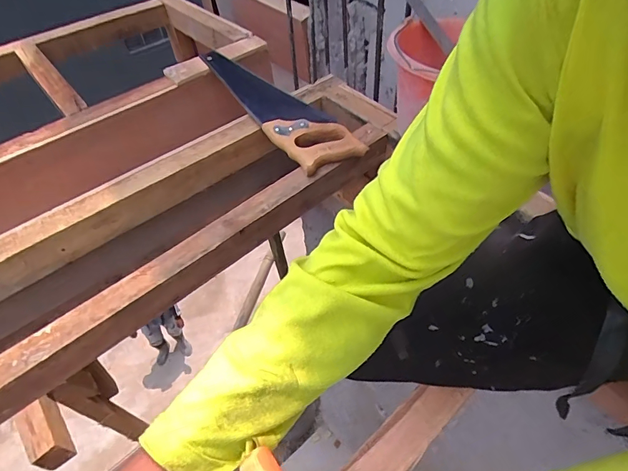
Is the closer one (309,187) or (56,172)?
(309,187)

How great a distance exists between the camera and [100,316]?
540 mm

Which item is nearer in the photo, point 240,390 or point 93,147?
point 240,390

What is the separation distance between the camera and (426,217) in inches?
9.63

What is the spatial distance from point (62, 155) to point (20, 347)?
0.495 m

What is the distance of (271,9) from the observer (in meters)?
1.203

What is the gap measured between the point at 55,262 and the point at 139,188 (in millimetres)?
185

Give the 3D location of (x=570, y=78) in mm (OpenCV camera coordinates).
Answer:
(113, -69, 176)

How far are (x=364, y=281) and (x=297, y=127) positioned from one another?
0.545 m

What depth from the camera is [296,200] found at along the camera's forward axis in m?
0.692

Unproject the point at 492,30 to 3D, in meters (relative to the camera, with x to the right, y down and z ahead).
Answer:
(0.088, -0.100, 0.197)

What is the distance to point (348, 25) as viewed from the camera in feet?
3.387

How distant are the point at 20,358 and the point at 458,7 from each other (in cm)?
92.2

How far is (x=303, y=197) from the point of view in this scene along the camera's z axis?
70.1cm

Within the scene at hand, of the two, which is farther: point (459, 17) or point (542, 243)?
point (459, 17)

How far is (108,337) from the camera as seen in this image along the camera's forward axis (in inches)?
21.97

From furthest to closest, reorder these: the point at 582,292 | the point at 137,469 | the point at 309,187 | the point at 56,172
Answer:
1. the point at 56,172
2. the point at 309,187
3. the point at 582,292
4. the point at 137,469

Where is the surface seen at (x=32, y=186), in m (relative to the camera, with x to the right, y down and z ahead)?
(-0.600, -0.104, 0.855)

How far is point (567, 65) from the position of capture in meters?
0.174

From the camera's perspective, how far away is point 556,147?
0.201 metres

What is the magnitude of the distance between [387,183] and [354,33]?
91.0cm

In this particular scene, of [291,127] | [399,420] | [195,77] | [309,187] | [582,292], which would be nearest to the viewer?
[582,292]

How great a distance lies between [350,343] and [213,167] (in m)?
0.586
